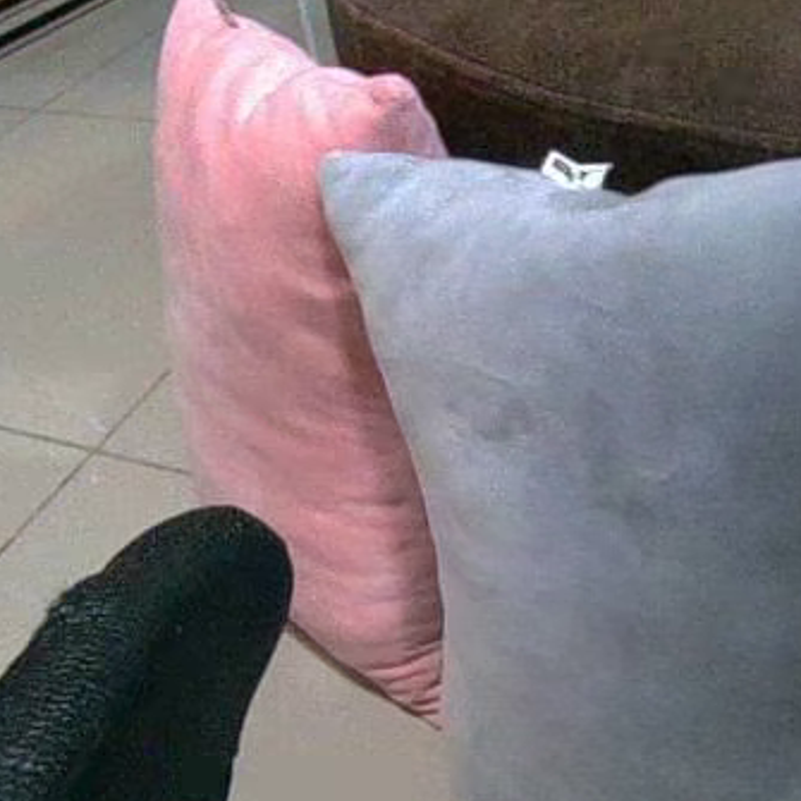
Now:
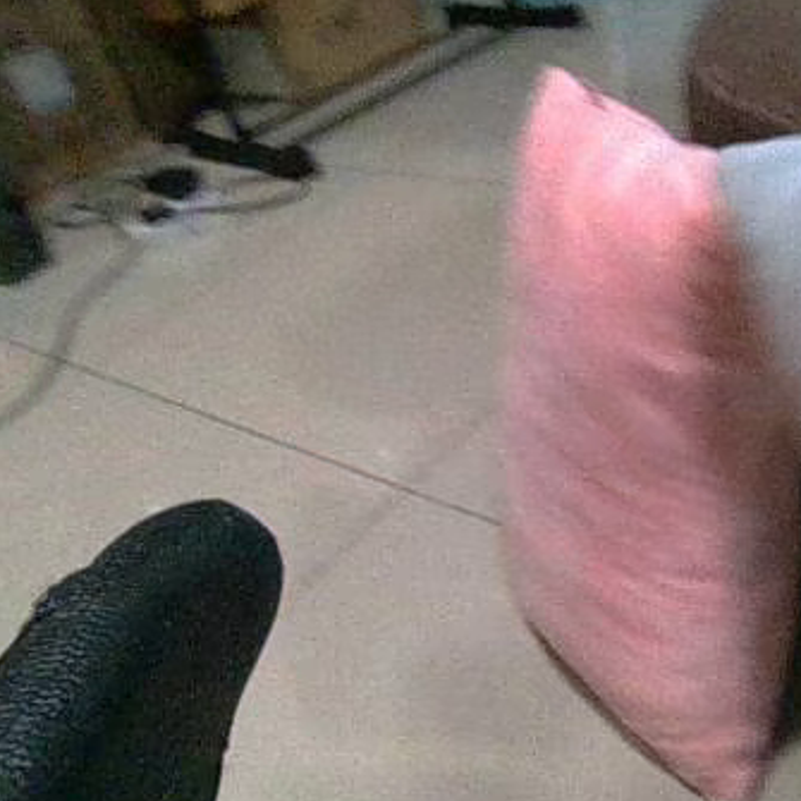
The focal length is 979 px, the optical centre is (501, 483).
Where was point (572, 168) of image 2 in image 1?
[206, 92]
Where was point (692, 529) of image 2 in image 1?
[370, 456]
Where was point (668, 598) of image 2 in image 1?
[358, 528]
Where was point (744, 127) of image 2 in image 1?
[376, 44]
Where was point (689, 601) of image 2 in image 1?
[380, 528]
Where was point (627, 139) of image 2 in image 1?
[258, 59]
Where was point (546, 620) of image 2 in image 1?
hidden
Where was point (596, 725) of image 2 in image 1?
[313, 664]
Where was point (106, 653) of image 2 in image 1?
on the gripper
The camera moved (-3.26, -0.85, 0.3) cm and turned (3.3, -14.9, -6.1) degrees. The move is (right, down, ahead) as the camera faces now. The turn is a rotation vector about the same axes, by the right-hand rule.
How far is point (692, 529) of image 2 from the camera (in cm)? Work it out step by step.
Same point in image 1: (370, 456)
Lens distortion: small
Without the rotation = (370, 456) rotated by (-3.3, 14.9, 6.1) degrees = (626, 512)
Shift in x = 626 − 692 = -66 px
Pixels from centre = 626 − 501 = 125 px
Depth = (focal length × move right − pixels from centre × move ahead) ÷ shift = (979 × (-3.26) − 125 × 0.3) ÷ (-66) = (-3191.54 − 37.5) ÷ (-66) = -3229.04 ÷ (-66) = 48.9 cm
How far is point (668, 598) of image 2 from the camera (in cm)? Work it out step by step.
Same point in image 1: (358, 528)
Lens distortion: small
Without the rotation = (358, 528) rotated by (-3.3, 14.9, 6.1) degrees = (607, 583)
Shift in x = 607 − 668 = -61 px
Pixels from centre = 607 − 501 = 106 px
Depth = (focal length × move right − pixels from centre × move ahead) ÷ shift = (979 × (-3.26) − 106 × 0.3) ÷ (-61) = (-3191.54 − 31.8) ÷ (-61) = -3223.34 ÷ (-61) = 52.8 cm
